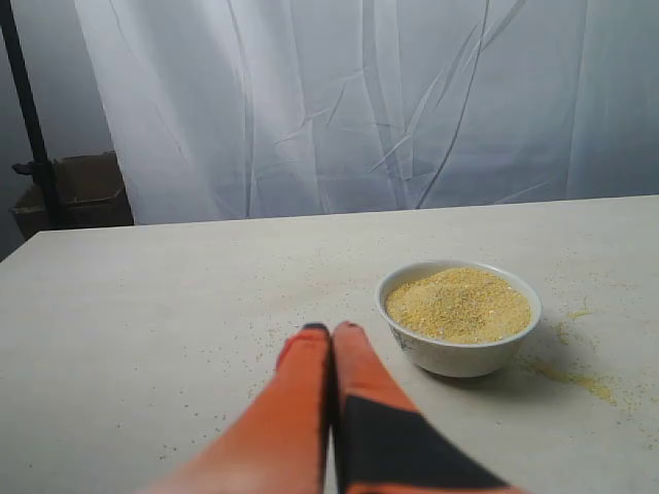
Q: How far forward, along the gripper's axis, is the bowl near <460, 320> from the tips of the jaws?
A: 24.4 cm along the approach axis.
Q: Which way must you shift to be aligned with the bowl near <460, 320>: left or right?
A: Hmm, right.
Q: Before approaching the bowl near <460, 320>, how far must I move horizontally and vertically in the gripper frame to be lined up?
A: It's 10.2 cm to the right and 13.8 cm down in the gripper's frame.
